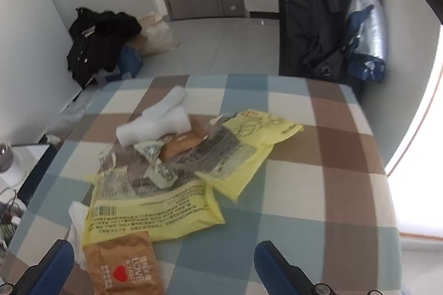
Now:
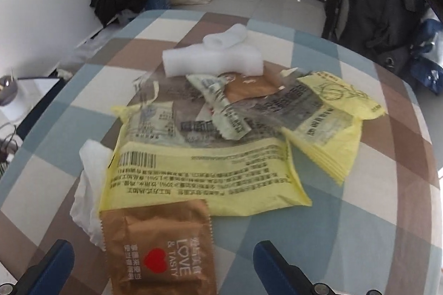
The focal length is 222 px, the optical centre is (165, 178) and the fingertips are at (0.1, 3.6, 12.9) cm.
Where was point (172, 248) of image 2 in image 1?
[129, 264]
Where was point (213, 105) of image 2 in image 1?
[153, 164]
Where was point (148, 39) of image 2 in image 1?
[110, 113]
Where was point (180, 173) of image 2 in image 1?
[132, 216]
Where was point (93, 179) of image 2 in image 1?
[79, 227]
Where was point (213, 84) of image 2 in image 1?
[149, 149]
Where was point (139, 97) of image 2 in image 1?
[103, 167]
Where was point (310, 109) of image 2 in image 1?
[225, 149]
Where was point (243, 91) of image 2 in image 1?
[176, 148]
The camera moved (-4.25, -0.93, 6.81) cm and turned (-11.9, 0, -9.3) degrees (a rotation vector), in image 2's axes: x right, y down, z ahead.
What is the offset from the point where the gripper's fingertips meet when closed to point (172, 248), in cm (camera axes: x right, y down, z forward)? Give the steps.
Match in image 1: (129, 264)
Lens distortion: too large to triangulate
Estimated depth ≈ 11.8 cm
Right of the camera ≈ 0.4 cm
Down from the camera ≈ 3.9 cm
From the fingertips = (right, down, depth) - fingertips = (0.4, 3.9, 11.8) - (0.1, 3.6, 12.9) = (0.3, 0.3, -1.1) cm
Would the fingertips close on that exact spot? yes
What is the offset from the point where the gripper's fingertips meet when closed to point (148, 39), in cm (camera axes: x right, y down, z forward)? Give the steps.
Match in image 1: (110, 113)
Lens distortion: large, but it mostly cancels out here
Without the rotation = (110, 113) rotated by (11.9, 0, 9.3) degrees = (121, 50)
Parallax in x = 121 - 148 = -27 px
Pixels from centre = 121 - 165 = -44 px
Depth = (focal length * move right - pixels from centre * move ahead) / parallax = (222 * (-4.25) - (-44) * 6.81) / (-27) = (-943.5 - (-299.64)) / (-27) = -643.86 / (-27) = 23.8 cm
Right of the camera ≈ -2.1 cm
Down from the camera ≈ -17.4 cm
From the fingertips = (right, down, depth) - fingertips = (-2.1, -17.4, 23.8) - (0.1, 3.6, 12.9) = (-2.2, -21.0, 10.9) cm
Would the fingertips close on that exact spot? no
